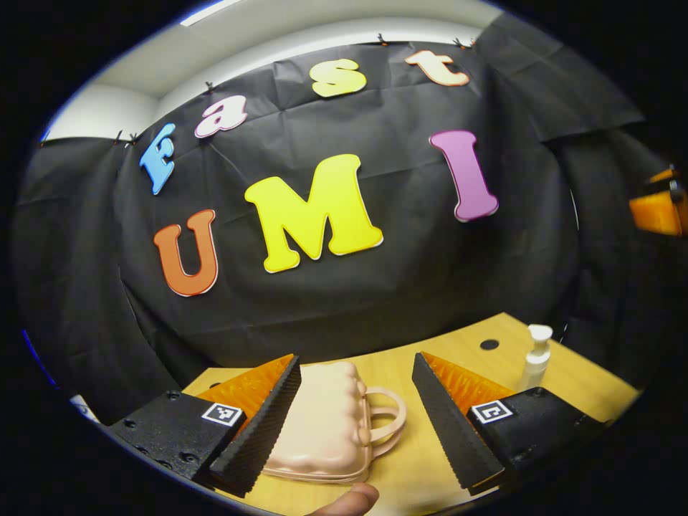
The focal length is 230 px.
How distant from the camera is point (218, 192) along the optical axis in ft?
1.958

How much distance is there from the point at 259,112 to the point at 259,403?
2.635 ft

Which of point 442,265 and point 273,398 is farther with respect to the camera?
point 442,265

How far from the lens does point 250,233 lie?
0.589 m

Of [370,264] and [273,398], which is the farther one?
[370,264]

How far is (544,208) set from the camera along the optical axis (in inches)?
18.83

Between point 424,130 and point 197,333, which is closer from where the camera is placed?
point 424,130

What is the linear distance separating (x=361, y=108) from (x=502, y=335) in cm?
80.3

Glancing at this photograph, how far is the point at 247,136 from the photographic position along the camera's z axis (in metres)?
0.564

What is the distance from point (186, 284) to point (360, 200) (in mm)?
625

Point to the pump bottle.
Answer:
(537,356)

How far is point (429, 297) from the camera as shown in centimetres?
55.2

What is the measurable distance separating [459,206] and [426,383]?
1.732ft

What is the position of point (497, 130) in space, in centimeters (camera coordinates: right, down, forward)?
(46.6, -46.1, 47.9)

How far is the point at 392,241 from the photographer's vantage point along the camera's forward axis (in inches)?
21.32

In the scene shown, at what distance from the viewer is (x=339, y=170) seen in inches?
21.32

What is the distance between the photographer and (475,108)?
0.482m

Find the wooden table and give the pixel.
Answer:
[405, 373]

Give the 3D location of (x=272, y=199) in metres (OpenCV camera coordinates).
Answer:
(-0.191, -0.175, 0.566)
